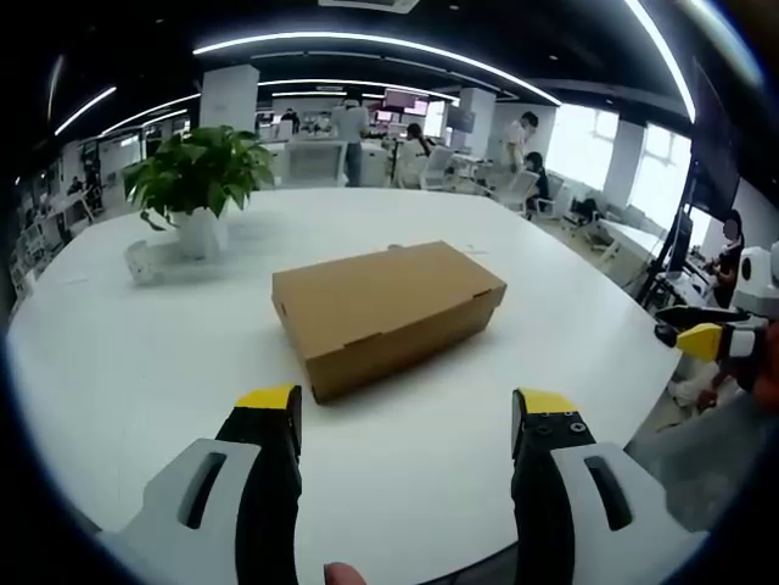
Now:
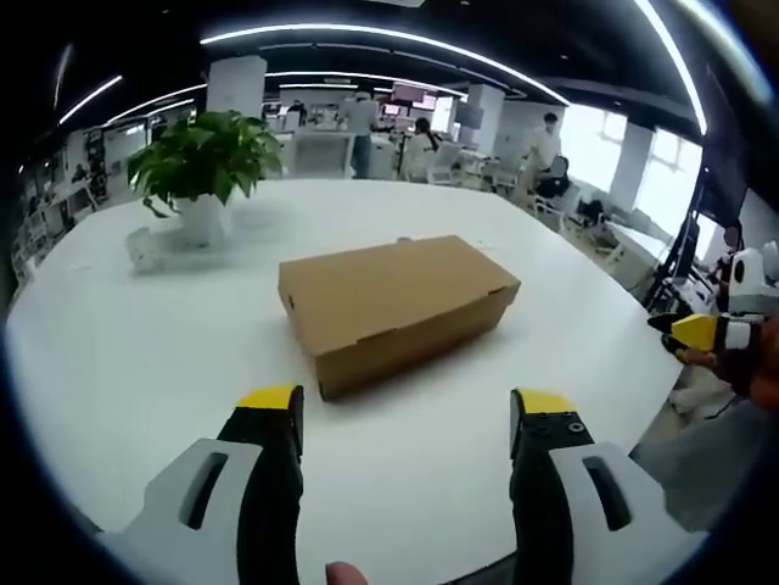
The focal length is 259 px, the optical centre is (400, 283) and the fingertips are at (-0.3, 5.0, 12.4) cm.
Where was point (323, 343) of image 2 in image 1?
[313, 348]
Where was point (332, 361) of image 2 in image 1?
[322, 366]
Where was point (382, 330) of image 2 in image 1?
[368, 335]
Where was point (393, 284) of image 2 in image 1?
[381, 291]
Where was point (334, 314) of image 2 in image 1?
[324, 321]
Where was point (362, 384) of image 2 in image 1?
[355, 386]
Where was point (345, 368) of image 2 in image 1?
[334, 373]
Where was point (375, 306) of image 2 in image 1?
[363, 312]
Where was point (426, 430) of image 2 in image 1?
[418, 430]
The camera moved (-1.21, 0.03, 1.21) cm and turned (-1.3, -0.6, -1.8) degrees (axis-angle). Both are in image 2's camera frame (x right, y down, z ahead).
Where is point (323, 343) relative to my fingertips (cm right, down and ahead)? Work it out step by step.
Same point in image 1: (313, 348)
Lens distortion: small
With the camera's turn undone = (313, 348) rotated by (1.3, 0.6, 1.8) degrees = (315, 339)
Shift in x = 315 - 323 = -8 px, too small to triangulate
Depth by eye ~ 21.5 cm
Right of the camera ~ -6.8 cm
Down from the camera ~ 5.2 cm
From the fingertips = (right, down, depth) - fingertips = (-6.8, 5.2, 21.5) - (-0.3, 5.0, 12.4) = (-6.5, 0.2, 9.1) cm
Between the fingers? no
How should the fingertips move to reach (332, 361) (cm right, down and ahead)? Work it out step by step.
Same point in image 1: (322, 366)
Lens distortion: small
With the camera's turn undone = (322, 366) rotated by (1.3, 0.6, 1.8) degrees = (323, 357)
Shift in x = 323 - 332 = -9 px, too small to triangulate
Depth by eye ~ 21.8 cm
Right of the camera ~ -6.1 cm
Down from the camera ~ 7.0 cm
From the fingertips = (right, down, depth) - fingertips = (-6.1, 7.0, 21.8) - (-0.3, 5.0, 12.4) = (-5.8, 2.0, 9.4) cm
Between the fingers? no
